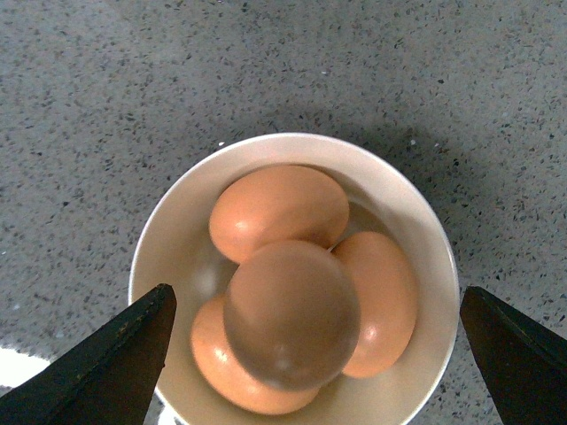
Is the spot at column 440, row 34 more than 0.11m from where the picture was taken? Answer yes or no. Yes
